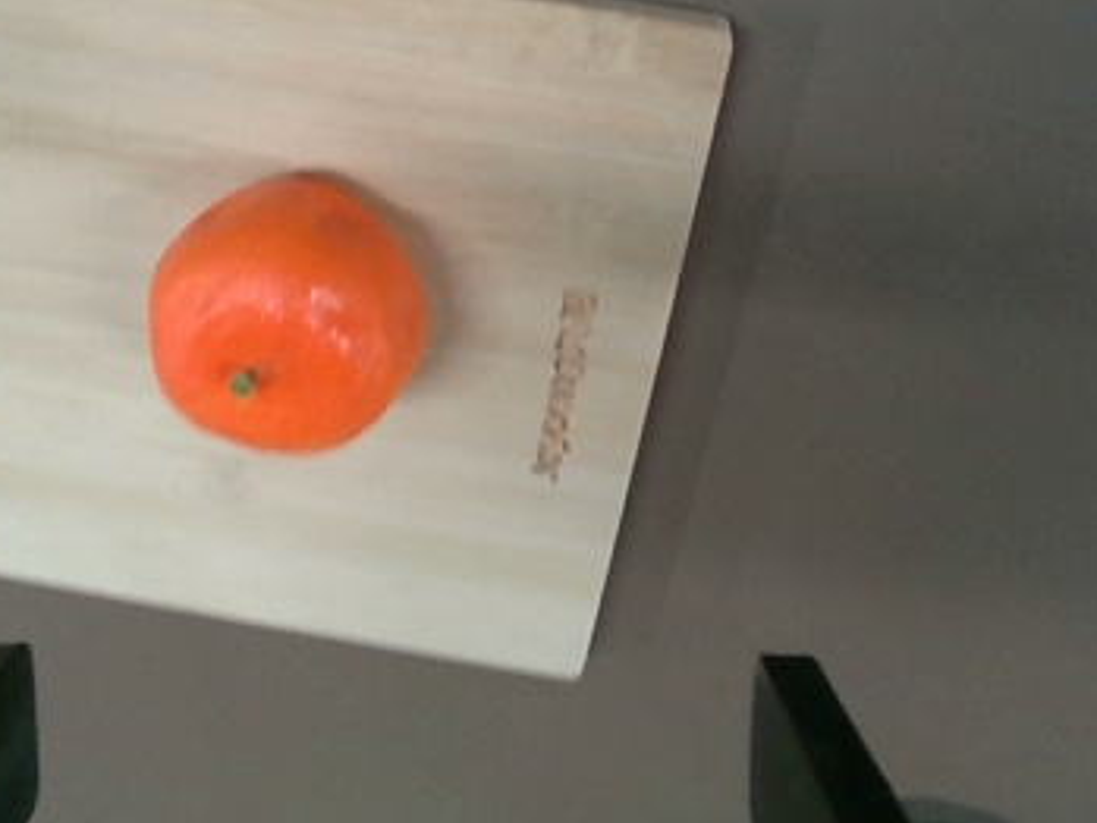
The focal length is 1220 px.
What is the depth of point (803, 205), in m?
0.352
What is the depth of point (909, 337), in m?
0.368
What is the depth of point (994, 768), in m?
0.447
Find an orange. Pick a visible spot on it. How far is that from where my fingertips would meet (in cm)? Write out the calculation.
Where the fingertips would meet: pixel (395, 721), depth ≈ 16.4 cm
Orange: pixel (284, 296), depth ≈ 30.9 cm
Forward = object depth - fingertip depth = 30.9 - 16.4 = 14.5 cm
Right of the fingertips ≈ -3.7 cm
Down from the fingertips ≈ -5.3 cm
Distance = √(forward² + right² + down²) = √(14.5² + (-3.7)² + (-5.3)²) = 15.9 cm
